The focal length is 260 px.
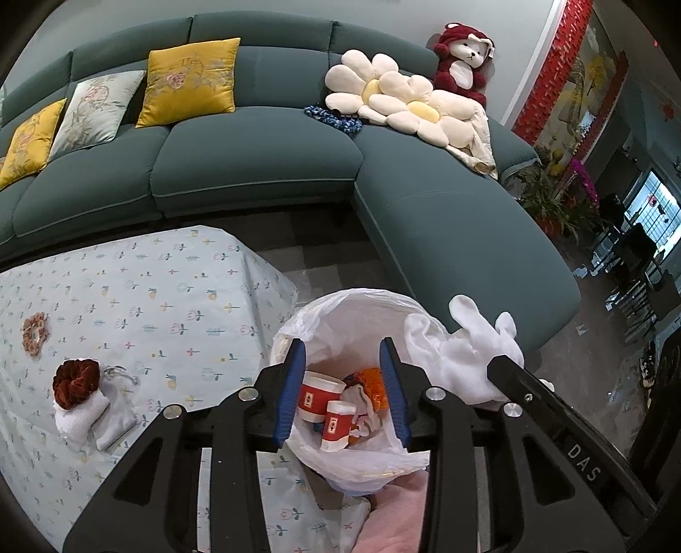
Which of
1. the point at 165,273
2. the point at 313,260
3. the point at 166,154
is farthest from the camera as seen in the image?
the point at 313,260

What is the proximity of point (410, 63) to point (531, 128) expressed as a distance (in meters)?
0.94

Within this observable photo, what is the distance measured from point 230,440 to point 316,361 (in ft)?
1.36

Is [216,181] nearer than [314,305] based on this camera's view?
No

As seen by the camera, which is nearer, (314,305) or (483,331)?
(483,331)

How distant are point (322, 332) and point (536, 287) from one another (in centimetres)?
65.4

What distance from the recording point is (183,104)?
721 mm

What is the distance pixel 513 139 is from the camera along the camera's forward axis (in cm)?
104.4

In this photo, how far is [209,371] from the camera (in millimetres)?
275

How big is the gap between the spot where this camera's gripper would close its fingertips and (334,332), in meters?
0.28

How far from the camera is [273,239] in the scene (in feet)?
3.38

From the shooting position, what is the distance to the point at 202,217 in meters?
0.97

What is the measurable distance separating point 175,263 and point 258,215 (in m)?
0.78

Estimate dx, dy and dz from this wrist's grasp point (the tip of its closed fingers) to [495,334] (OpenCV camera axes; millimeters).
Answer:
(102, 3, 18)

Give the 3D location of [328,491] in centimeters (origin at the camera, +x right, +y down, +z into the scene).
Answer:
(-1.9, 30.9, 28.2)

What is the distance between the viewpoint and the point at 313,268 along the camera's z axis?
99.5 cm

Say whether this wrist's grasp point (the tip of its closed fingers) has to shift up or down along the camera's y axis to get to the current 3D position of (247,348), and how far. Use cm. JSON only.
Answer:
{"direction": "down", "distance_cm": 5.6}

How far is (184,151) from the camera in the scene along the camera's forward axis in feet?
2.12

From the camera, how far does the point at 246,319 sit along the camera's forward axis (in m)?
0.33

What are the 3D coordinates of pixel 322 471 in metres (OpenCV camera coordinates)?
(-0.019, 0.203, 0.216)

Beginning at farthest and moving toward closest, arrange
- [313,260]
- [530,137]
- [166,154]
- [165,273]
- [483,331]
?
[530,137] → [313,260] → [166,154] → [165,273] → [483,331]

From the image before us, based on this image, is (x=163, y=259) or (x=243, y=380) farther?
(x=163, y=259)

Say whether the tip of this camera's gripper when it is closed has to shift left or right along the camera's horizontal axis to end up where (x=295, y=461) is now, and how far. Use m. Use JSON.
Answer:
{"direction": "left", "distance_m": 0.051}

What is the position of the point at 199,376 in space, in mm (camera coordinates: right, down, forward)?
(-171, 121, 267)

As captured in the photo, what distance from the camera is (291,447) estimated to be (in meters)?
0.22

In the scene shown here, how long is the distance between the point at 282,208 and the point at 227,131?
47.2 cm

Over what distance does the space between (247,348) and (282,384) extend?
9.82 inches
